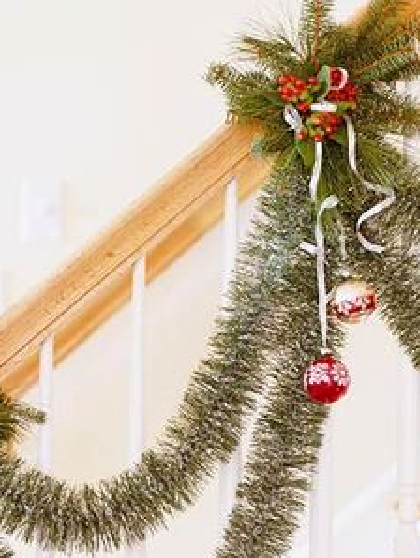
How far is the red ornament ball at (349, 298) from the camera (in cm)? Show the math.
Edges: (328, 300), (377, 300)
Physical size ≈ 6.0 cm
Apparent size = 377 − 328 = 49 px
Focal length ≈ 1390 px
Distance from the camera = focal length × physical size / apparent size = 1390 × 6.0 / 49 = 170.2 cm
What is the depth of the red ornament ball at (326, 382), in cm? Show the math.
Edges: (326, 352), (326, 405)
Physical size ≈ 6.5 cm
Apparent size = 405 − 352 = 53 px
Distance from the camera = focal length × physical size / apparent size = 1390 × 6.5 / 53 = 170.5 cm
